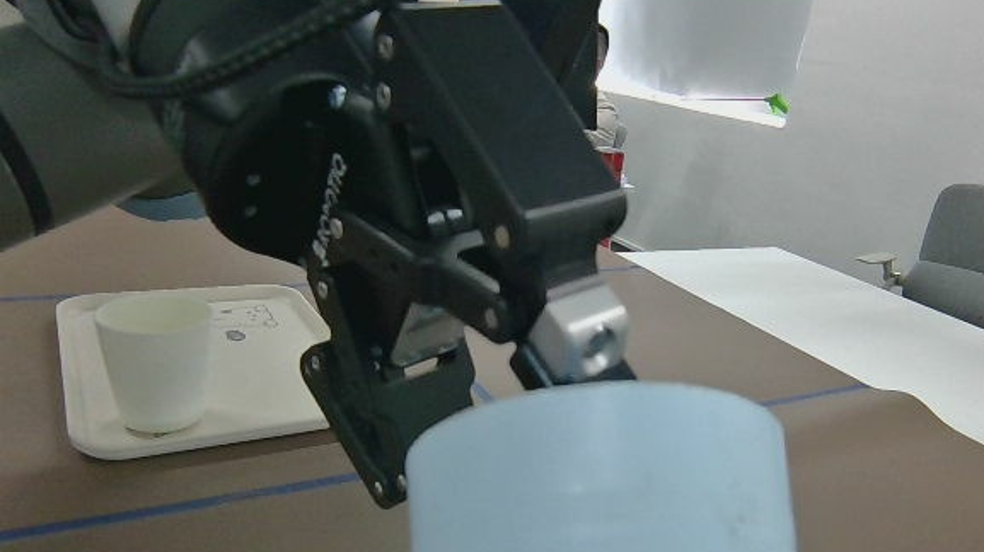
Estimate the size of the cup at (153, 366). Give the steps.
True size ≈ 10.0 cm
Endpoints: (153, 293), (153, 433)
Size in the image = 433 - 293 = 140 px
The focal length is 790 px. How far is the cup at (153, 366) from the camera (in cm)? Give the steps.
Distance = focal length · true size / size in the image = 790 · 10.0 / 140 = 56.4 cm
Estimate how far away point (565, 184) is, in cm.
16.8
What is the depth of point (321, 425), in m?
0.595
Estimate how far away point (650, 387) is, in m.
0.118
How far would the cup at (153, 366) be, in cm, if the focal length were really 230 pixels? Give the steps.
Distance = focal length · true size / size in the image = 230 · 10.0 / 140 = 16.4 cm
